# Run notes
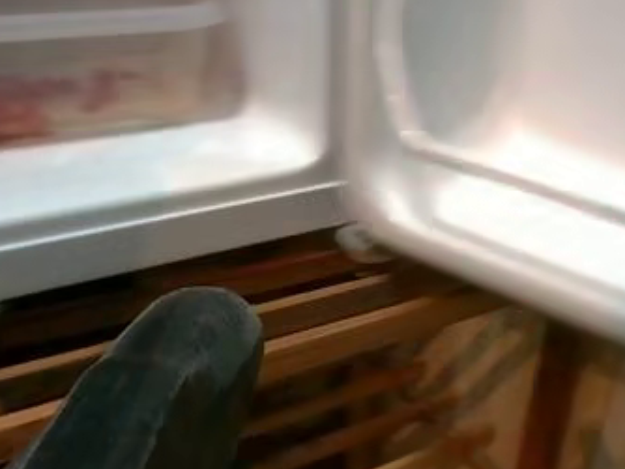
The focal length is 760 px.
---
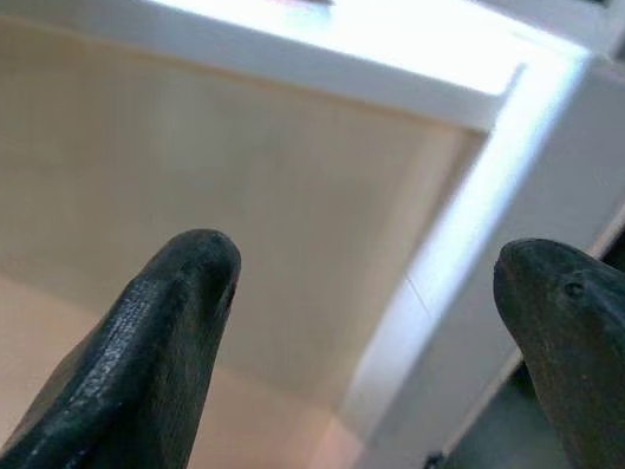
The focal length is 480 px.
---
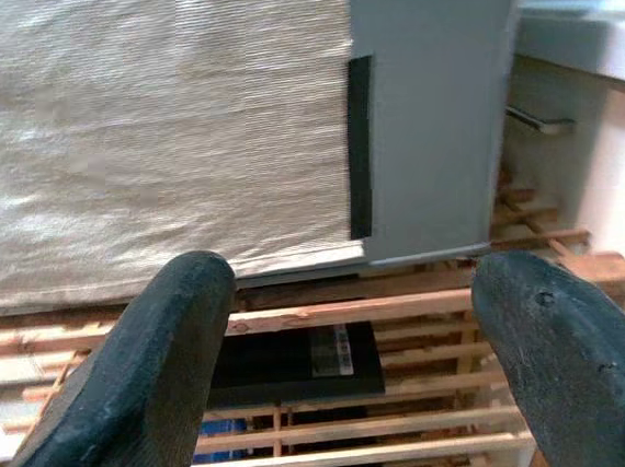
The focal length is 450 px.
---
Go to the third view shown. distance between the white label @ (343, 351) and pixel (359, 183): 259 mm
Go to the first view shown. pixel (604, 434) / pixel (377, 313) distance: 215 mm
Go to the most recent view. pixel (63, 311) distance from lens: 335 mm
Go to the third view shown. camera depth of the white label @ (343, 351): 481 mm
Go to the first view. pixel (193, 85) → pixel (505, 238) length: 224 mm
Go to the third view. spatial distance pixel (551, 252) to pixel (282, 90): 271 mm
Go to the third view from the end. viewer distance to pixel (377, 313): 328 mm
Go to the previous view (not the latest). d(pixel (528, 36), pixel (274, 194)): 241 mm
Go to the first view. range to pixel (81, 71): 378 mm
